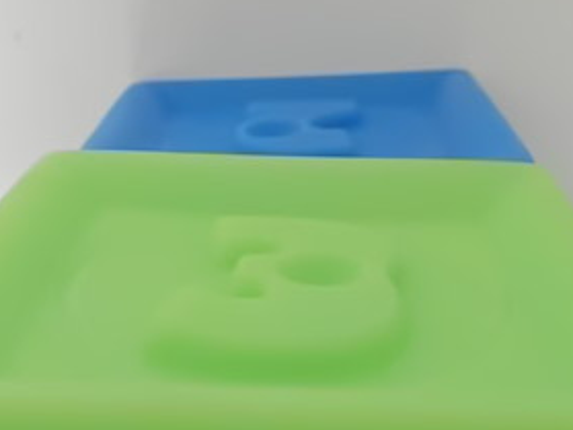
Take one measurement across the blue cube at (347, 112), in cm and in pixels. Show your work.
Actual size ≈ 5.4 cm
Opposite edges: (112, 107), (502, 116)
Size in pixels = √((502 - 112)² + (116 - 107)²) = 390 px
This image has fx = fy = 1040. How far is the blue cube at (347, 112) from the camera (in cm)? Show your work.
Distance = focal length × actual size / size in pixels = 1040 × 5.4 / 390 = 14.4 cm
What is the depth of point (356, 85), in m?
0.157
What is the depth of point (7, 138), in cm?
16.4
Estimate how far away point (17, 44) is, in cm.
16.0
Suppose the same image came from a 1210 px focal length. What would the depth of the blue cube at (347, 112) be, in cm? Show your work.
Distance = focal length × actual size / size in pixels = 1210 × 5.4 / 390 = 16.8 cm
